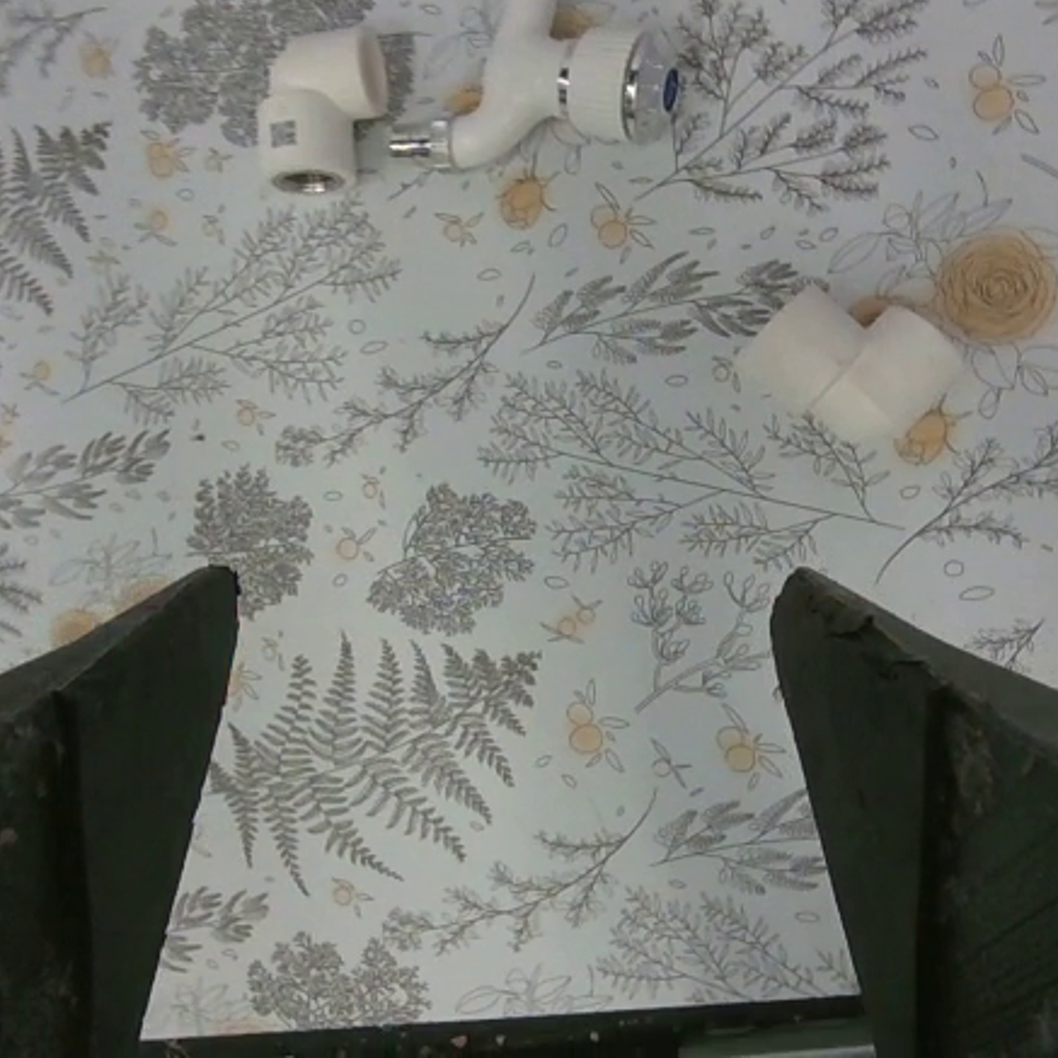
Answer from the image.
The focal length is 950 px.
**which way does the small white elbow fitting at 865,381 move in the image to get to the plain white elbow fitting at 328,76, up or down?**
Up.

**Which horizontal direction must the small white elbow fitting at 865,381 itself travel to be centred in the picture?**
Left.

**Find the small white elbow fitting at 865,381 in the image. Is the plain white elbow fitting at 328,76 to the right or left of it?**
Left.

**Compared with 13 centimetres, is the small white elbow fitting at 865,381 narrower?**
Yes.

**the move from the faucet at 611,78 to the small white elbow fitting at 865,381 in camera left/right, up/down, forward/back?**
8.0 centimetres right, 10.6 centimetres down, 1.8 centimetres back.

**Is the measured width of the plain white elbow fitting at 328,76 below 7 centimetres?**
Yes.

